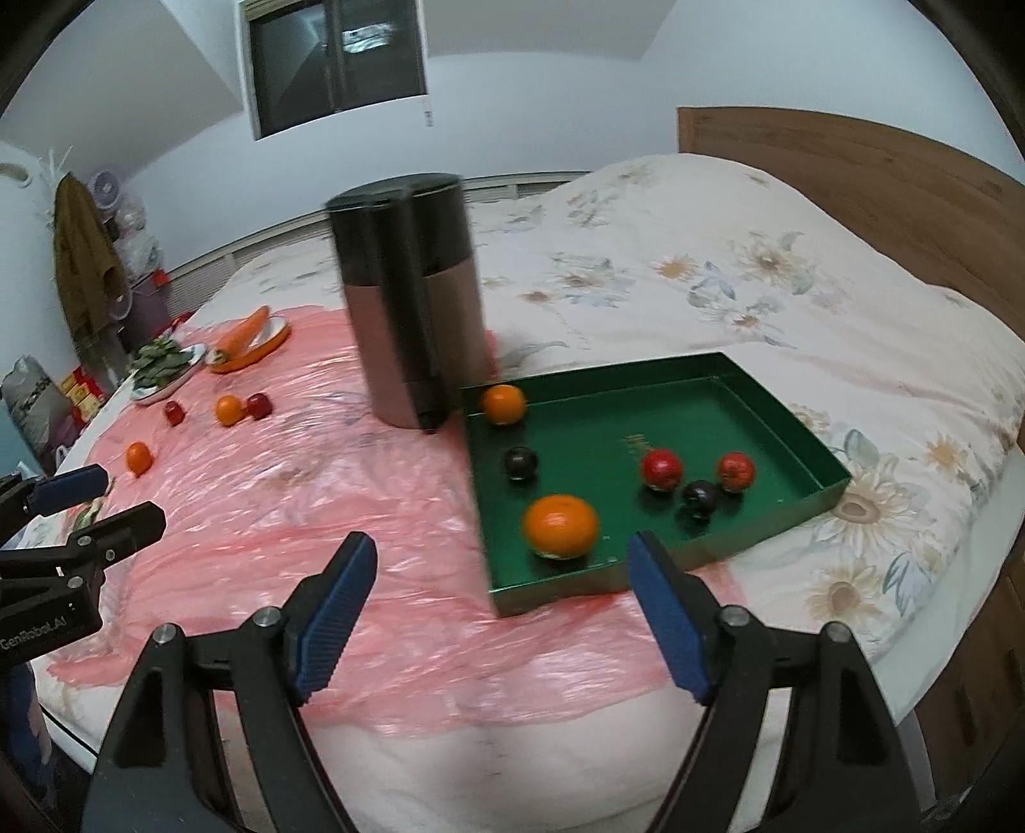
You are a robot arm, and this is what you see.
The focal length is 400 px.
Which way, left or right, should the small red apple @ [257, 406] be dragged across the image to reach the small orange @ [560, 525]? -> right
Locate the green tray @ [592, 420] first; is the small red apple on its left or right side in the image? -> left
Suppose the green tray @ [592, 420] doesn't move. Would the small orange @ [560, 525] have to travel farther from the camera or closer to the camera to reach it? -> farther
